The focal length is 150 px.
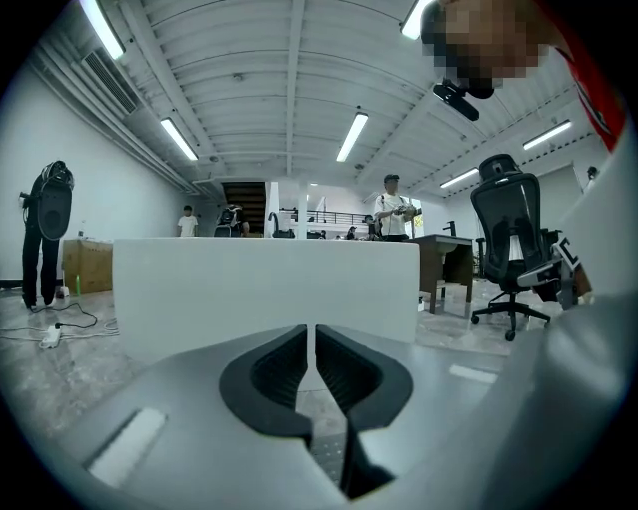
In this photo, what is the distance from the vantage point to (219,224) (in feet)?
8.211

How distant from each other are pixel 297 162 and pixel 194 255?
3754 mm

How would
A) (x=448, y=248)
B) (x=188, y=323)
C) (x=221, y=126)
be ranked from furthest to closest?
1. (x=221, y=126)
2. (x=448, y=248)
3. (x=188, y=323)

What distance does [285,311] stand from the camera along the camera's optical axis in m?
0.487

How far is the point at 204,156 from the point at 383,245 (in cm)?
382.8

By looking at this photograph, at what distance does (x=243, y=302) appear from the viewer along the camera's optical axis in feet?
1.531

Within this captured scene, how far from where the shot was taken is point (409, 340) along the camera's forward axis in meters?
0.567

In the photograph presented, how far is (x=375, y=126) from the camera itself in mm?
2181

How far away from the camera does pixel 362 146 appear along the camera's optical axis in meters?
2.766

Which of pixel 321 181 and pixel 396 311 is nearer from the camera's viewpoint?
pixel 396 311

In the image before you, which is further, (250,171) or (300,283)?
(250,171)

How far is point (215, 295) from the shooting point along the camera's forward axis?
45.2 centimetres

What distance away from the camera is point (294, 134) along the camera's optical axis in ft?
8.084

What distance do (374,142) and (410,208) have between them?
2078 millimetres

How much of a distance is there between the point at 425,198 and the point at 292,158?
4.319 m

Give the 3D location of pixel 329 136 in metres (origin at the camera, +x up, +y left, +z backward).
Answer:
(2.345, -0.215, -2.528)

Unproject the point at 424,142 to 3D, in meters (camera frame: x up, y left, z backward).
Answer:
(2.340, -2.210, -2.337)

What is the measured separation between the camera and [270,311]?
480 millimetres

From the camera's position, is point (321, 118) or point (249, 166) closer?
point (321, 118)

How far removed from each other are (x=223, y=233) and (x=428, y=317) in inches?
124.69

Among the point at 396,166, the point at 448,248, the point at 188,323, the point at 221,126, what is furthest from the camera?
the point at 396,166

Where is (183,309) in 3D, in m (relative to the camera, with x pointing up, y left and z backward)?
(-0.202, 0.496, -0.425)

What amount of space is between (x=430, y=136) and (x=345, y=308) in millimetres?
3688
